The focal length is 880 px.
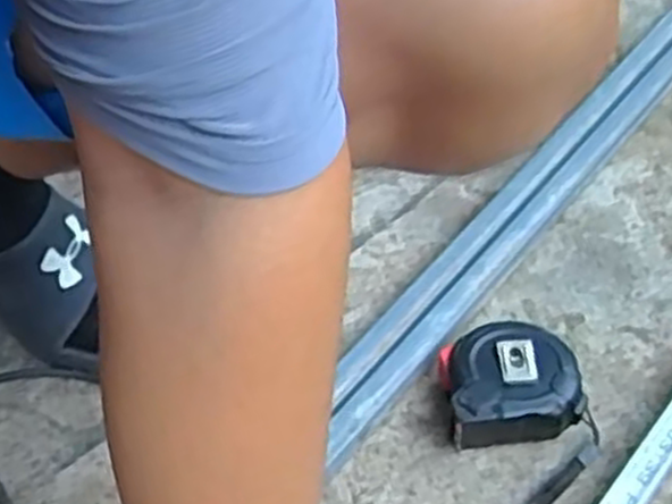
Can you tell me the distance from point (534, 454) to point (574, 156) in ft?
0.888

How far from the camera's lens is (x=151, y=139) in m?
0.241

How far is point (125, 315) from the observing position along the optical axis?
283 millimetres

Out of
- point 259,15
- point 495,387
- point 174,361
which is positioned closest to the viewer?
point 259,15

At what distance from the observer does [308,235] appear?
0.262 m

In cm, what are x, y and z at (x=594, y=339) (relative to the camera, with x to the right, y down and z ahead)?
(17.7, 6.0, 62.5)

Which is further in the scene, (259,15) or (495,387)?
(495,387)

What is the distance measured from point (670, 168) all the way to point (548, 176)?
11.2 centimetres

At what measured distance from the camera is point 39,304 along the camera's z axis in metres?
0.603

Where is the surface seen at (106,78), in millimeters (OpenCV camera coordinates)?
(-61, -46, 229)

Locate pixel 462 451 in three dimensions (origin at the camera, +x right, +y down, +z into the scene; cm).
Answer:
(7.9, 12.5, 56.7)

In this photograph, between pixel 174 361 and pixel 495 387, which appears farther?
pixel 495 387

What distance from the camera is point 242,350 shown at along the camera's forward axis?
26.5 cm

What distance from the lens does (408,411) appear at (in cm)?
58.8

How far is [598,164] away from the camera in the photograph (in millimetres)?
735

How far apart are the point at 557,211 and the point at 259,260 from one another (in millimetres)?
481

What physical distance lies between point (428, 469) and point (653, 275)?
0.236 m

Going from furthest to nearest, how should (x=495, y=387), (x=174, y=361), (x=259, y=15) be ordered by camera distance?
(x=495, y=387) > (x=174, y=361) > (x=259, y=15)

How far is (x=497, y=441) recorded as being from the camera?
1.812ft

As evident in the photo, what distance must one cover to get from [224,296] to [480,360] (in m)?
0.337

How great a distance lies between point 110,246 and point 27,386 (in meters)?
0.381

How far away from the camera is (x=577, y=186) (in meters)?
0.714
